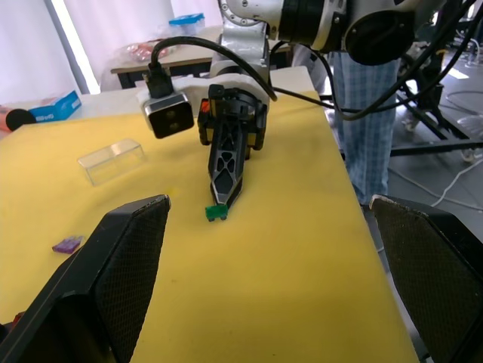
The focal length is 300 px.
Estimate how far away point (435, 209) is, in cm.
7.8
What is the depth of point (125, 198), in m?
0.291
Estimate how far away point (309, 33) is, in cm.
28.4
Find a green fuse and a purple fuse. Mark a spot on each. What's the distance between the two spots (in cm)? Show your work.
Green fuse: at (213, 212), depth ~ 24.3 cm
Purple fuse: at (69, 245), depth ~ 24.1 cm
Offset across the image ~ 12.1 cm
Depth offset = 24.3 - 24.1 = 0.2 cm
Straight-line distance = sqrt(offset across the image**2 + depth offset**2) = sqrt(12.1**2 + 0.2**2) = 12.1 cm
